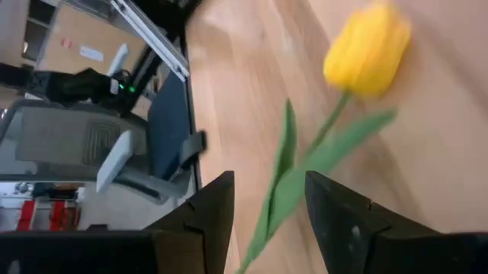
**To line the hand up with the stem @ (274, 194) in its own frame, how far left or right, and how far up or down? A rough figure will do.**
right 1 cm and down 3 cm

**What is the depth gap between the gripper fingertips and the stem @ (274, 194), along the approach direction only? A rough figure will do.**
approximately 4 cm

